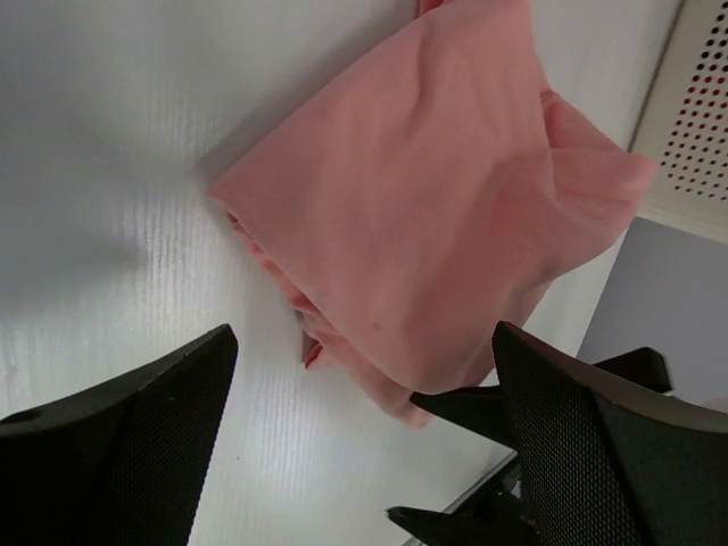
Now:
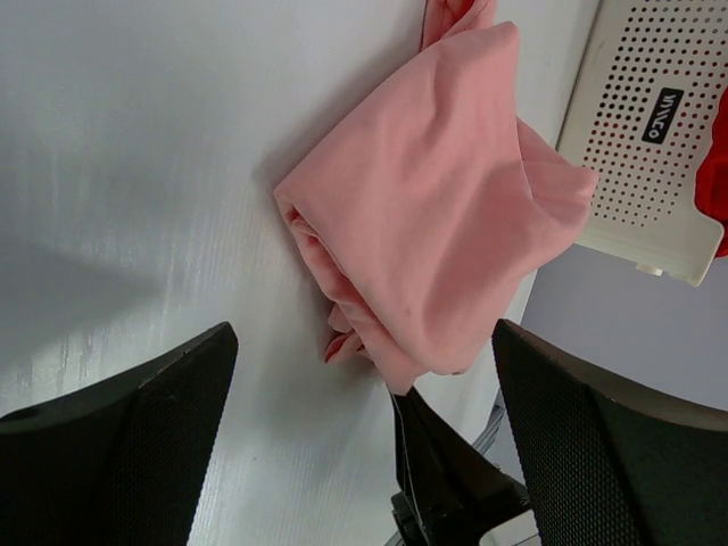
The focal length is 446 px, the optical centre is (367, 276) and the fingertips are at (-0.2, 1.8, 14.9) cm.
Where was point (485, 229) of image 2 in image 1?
[490, 229]
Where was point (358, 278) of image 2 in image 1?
[310, 288]
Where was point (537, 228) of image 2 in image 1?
[556, 230]
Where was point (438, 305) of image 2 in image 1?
[422, 317]
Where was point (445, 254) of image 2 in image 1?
[433, 259]
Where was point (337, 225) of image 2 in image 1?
[281, 231]
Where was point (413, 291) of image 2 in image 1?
[385, 303]
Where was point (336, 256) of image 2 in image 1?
[281, 265]
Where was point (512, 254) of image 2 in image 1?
[521, 259]
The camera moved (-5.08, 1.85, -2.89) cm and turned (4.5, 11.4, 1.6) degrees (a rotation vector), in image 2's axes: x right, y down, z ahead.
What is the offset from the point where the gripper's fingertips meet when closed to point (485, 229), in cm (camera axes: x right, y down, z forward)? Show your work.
Match in image 1: (490, 229)
Lens distortion: small
Corrected for the turn = (490, 229) rotated by (-4.5, -11.4, -1.6) degrees = (397, 263)
Shift in x = 397 - 485 = -88 px
Pixels from centre = 397 - 367 = 30 px
Depth = (focal length * move right - pixels from centre * move ahead) / shift = (446 * (-5.08) - 30 * (-2.89)) / (-88) = (-2265.68 - (-86.7)) / (-88) = -2178.98 / (-88) = 24.8 cm
Right of the camera = (x - centre x) * depth / focal length = (485 - 367) * 24.8 / 446 = 6.6 cm
Down from the camera = (y - centre y) * depth / focal length = (229 - 276) * 24.8 / 446 = -2.6 cm
From the fingertips = (right, down, depth) - fingertips = (6.6, -2.6, 24.8) - (-0.2, 1.8, 14.9) = (6.8, -4.4, 9.9) cm
If I closed now, would that point be between the fingertips? no
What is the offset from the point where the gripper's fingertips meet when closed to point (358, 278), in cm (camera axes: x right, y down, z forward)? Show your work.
Match in image 1: (310, 288)
Lens distortion: small
Corrected for the turn = (310, 288) rotated by (-4.5, -11.4, -1.6) degrees = (216, 328)
Shift in x = 216 - 358 = -142 px
Pixels from centre = 216 - 367 = -151 px
Depth = (focal length * move right - pixels from centre * move ahead) / shift = (446 * (-5.08) - (-151) * (-2.89)) / (-142) = (-2265.68 - 436.39) / (-142) = -2702.07 / (-142) = 19.0 cm
Right of the camera = (x - centre x) * depth / focal length = (358 - 367) * 19.0 / 446 = -0.4 cm
Down from the camera = (y - centre y) * depth / focal length = (278 - 276) * 19.0 / 446 = 0.1 cm
From the fingertips = (right, down, depth) - fingertips = (-0.4, 0.1, 19.0) - (-0.2, 1.8, 14.9) = (-0.2, -1.7, 4.1) cm
If I closed now, would that point be between the fingertips? no
